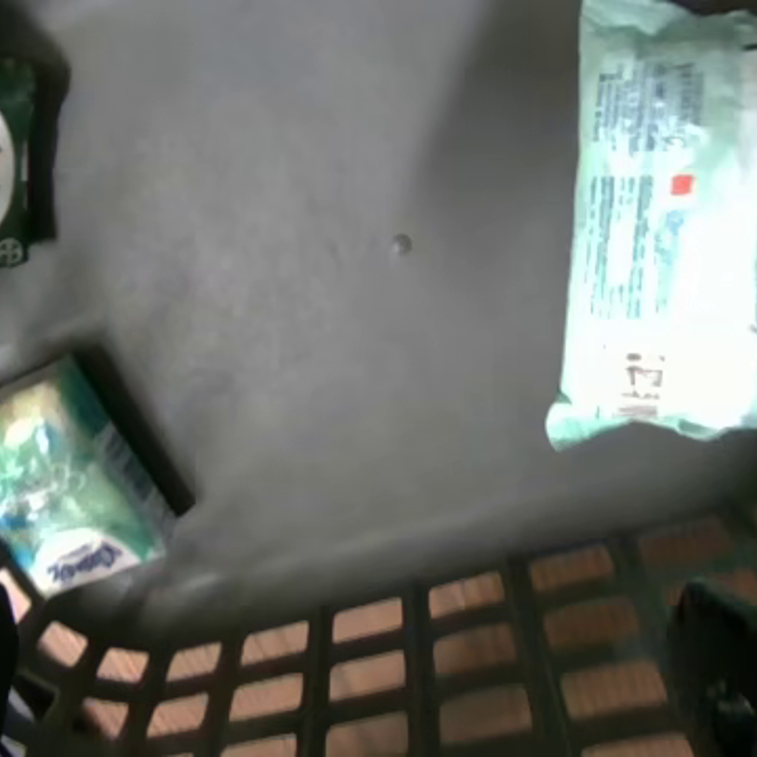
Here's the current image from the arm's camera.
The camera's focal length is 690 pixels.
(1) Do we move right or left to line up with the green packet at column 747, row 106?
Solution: right
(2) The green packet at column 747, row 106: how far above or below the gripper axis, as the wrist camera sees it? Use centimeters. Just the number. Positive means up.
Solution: 6.0
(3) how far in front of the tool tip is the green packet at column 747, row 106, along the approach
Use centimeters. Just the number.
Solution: 10.6
